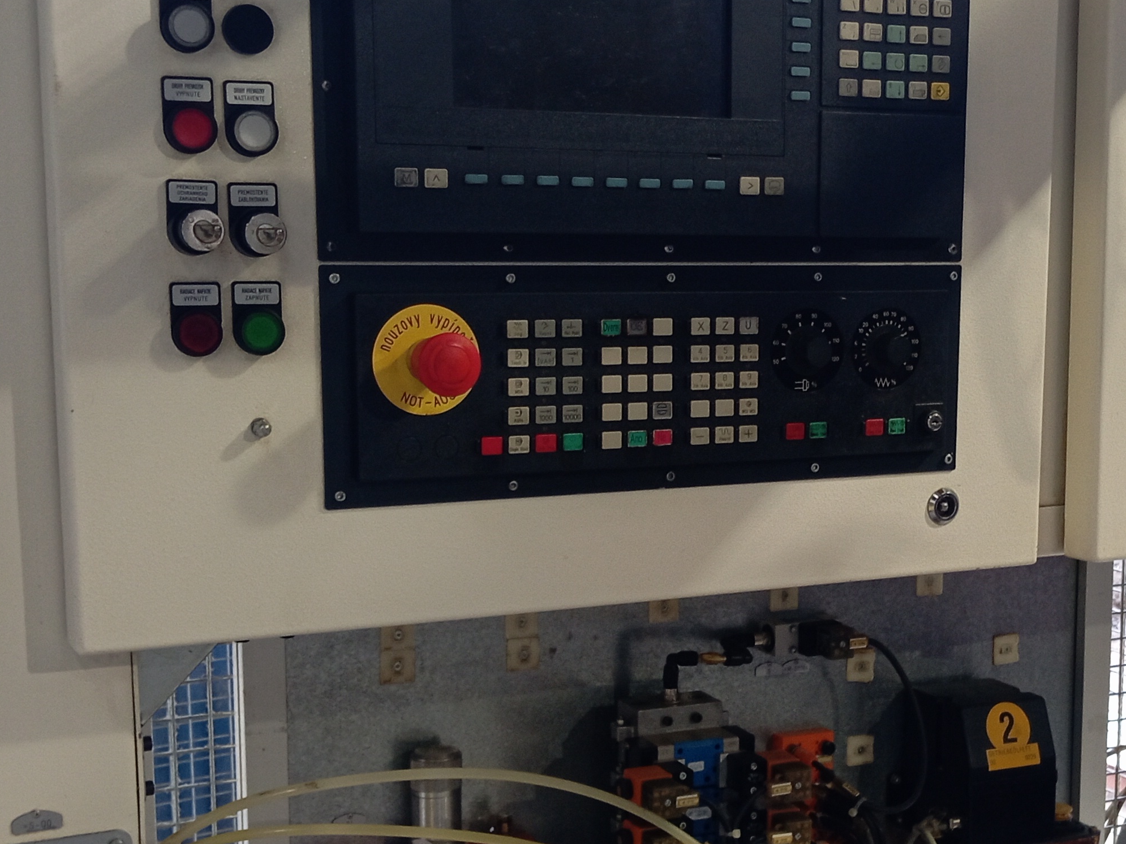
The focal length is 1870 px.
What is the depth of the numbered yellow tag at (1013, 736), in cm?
177.6
